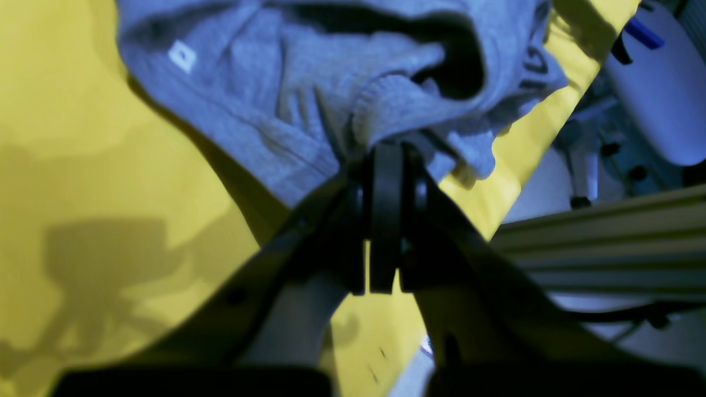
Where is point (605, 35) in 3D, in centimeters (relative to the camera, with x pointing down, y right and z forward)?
(-19.0, 29.4, 38.7)

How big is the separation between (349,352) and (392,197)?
140 millimetres

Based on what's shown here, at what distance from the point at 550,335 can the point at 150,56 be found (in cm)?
21.8

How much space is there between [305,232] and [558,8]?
419 mm

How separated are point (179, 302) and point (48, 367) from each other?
0.173 feet

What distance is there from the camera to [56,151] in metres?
0.18

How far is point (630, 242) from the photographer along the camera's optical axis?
0.842 ft

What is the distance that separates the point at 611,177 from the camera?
4.785ft

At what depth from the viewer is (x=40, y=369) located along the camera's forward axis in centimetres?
15.7

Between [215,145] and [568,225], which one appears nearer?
[215,145]

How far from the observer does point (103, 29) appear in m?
0.20

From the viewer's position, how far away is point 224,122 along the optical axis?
7.73 inches

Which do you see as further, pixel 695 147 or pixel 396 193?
pixel 695 147

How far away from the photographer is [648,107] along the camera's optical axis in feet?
3.04

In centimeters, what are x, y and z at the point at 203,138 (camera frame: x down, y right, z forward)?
(-3.3, -8.1, 19.9)

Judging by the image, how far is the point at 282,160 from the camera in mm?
196

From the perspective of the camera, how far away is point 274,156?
19.7 cm

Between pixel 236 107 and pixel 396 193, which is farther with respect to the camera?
pixel 236 107

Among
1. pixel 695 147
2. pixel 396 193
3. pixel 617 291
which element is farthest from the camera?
pixel 695 147

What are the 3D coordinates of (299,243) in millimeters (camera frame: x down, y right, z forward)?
(10, -11, 79)

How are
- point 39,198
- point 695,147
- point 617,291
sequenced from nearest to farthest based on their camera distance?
point 39,198 → point 617,291 → point 695,147

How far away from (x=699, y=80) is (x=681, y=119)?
19.0 cm
